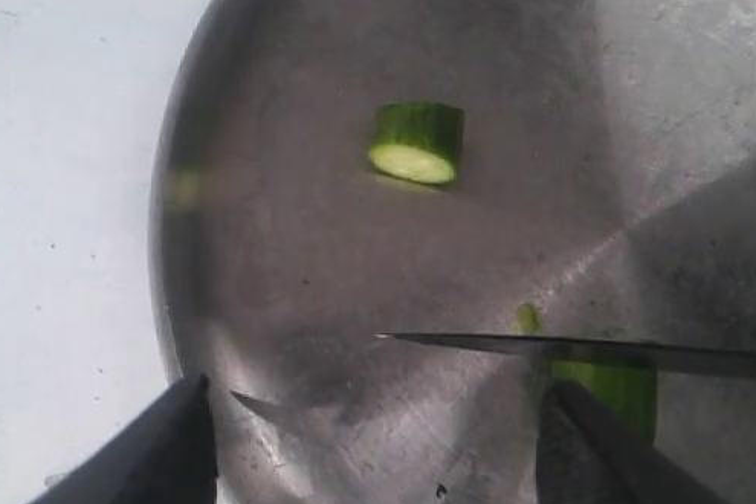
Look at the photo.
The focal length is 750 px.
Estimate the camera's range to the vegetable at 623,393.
17.0 centimetres

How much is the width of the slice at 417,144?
2.1 centimetres

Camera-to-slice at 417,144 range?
17.0 centimetres

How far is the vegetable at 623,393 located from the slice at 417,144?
7.3 centimetres

